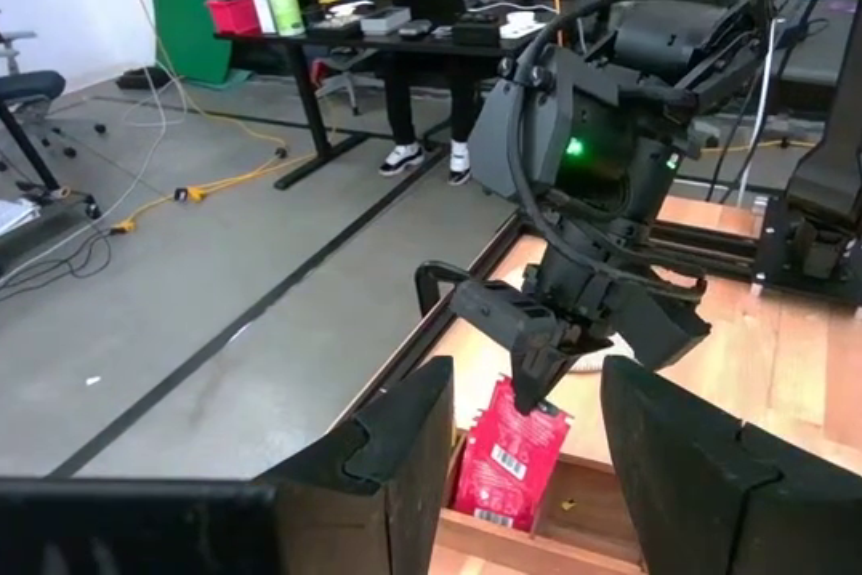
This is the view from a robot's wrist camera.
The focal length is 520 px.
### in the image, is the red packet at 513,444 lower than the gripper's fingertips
yes

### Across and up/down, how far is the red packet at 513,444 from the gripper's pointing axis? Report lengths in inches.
0.7 in right, then 7.3 in down

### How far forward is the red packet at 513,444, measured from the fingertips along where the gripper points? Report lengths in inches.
approx. 9.1 in

